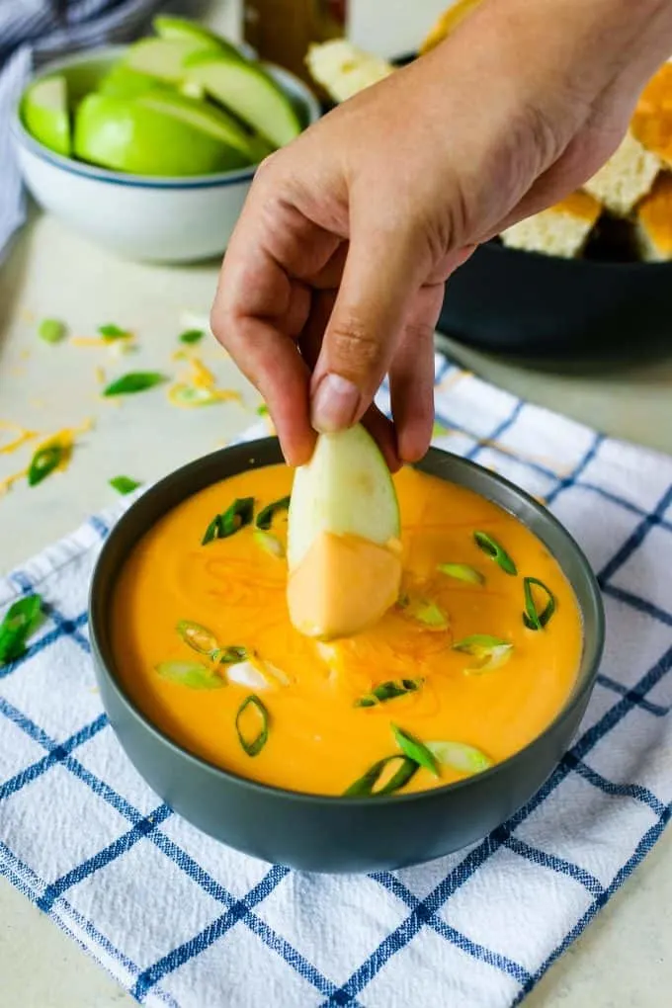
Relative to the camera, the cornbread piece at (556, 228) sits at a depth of 0.665 m.
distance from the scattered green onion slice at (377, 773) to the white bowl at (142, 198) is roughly 0.327 m
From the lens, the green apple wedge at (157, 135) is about 0.723 m away.
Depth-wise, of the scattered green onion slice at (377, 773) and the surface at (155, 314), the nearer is the scattered green onion slice at (377, 773).
